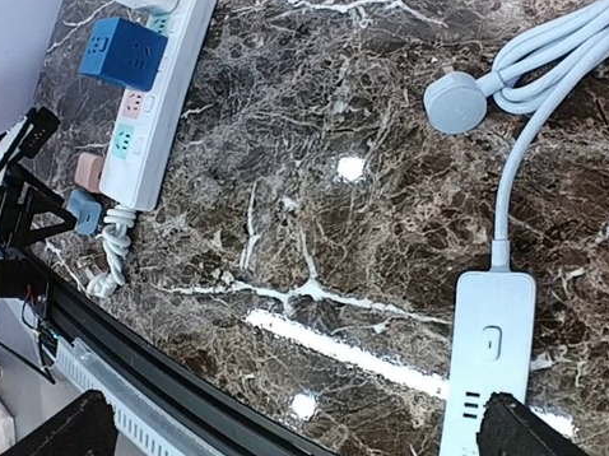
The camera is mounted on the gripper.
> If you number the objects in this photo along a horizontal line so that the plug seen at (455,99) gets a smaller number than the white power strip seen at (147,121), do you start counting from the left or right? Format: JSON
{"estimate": "right"}
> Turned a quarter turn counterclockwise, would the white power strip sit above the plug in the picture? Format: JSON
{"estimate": "no"}
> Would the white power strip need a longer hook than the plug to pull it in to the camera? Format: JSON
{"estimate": "yes"}
